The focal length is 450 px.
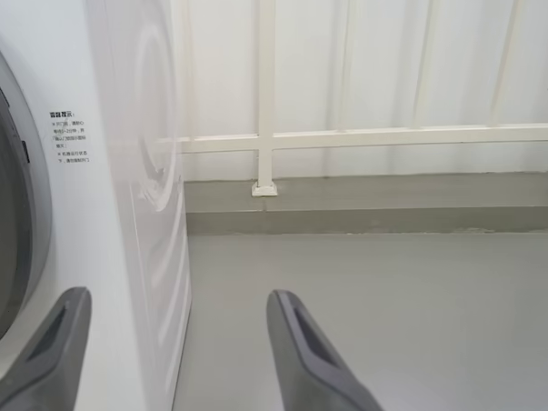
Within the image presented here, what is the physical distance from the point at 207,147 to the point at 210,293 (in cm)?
40.4

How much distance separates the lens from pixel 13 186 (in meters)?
0.325

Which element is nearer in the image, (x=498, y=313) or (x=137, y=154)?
(x=137, y=154)

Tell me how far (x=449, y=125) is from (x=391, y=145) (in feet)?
0.479

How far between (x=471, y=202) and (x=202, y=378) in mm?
802

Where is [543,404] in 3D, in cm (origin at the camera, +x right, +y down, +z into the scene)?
(37.9, 28.6, 72.8)

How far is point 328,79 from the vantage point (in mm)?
1165

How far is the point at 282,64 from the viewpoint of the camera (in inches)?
45.10

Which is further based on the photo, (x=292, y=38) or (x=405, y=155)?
(x=405, y=155)

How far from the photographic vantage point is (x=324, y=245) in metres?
1.160

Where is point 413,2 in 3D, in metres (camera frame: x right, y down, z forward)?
(0.294, -0.442, 1.098)

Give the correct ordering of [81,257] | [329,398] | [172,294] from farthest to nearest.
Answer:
[172,294], [81,257], [329,398]

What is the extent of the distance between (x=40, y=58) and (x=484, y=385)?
762 millimetres

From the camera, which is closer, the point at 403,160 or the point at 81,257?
the point at 81,257

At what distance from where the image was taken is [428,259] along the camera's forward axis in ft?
3.648

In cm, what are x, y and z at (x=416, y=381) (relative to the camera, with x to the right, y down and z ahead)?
(21.7, 27.5, 75.9)

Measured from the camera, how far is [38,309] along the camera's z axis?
0.424 metres

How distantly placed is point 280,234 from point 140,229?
30.18 inches

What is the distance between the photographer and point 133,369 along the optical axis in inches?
18.25

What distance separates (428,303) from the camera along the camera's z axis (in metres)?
0.957

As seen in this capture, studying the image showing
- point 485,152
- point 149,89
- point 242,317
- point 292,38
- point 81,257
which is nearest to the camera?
point 81,257

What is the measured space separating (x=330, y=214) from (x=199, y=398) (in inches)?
24.56

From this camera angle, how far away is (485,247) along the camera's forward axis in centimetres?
116.5
